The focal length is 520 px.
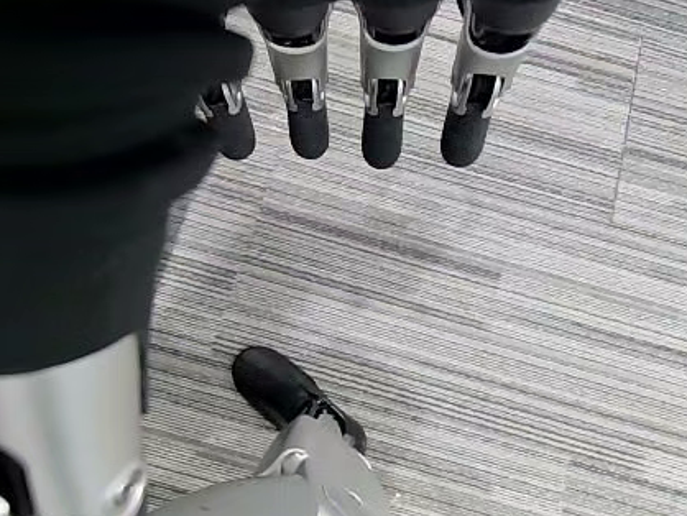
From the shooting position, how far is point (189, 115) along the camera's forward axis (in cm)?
7.0

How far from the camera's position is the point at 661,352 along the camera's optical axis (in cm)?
64.1

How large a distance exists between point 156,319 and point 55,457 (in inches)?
23.01

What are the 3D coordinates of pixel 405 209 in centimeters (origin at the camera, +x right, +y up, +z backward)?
(8.1, 6.3, -67.5)

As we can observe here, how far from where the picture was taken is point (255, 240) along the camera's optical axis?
0.657 meters

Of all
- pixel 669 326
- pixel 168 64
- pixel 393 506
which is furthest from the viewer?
pixel 669 326

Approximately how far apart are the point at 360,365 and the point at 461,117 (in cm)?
50.1

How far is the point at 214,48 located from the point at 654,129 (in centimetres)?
80.4

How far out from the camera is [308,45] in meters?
0.144

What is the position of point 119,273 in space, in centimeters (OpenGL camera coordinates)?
(-3.1, -0.2, -7.2)

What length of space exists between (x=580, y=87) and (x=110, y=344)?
0.791 metres

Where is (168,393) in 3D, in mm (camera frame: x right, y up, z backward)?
(-205, -159, -607)

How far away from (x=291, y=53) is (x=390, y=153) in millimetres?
70

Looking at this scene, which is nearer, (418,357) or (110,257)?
(110,257)

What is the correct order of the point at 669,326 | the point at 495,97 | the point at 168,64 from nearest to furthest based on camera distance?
the point at 168,64 → the point at 495,97 → the point at 669,326

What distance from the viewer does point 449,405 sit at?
0.614 meters

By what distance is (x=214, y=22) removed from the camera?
0.065 metres

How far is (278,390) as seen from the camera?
22.65 inches

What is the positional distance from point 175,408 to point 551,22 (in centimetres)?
72.6

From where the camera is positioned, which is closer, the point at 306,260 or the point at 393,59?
the point at 393,59

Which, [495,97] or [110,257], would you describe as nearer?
[110,257]

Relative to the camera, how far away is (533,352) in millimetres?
634

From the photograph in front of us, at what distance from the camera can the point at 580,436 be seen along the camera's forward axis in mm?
611
